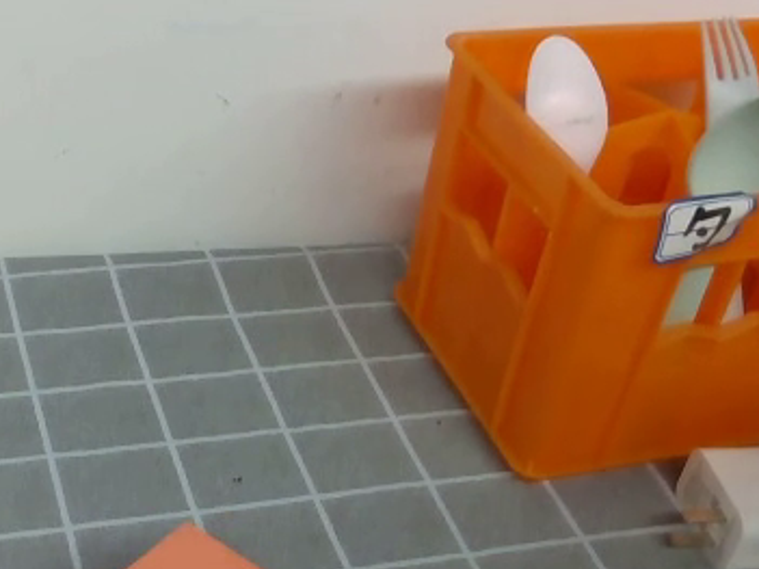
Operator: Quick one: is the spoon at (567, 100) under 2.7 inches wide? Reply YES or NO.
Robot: YES
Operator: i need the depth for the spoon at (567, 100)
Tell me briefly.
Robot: Maybe 20.4 inches.
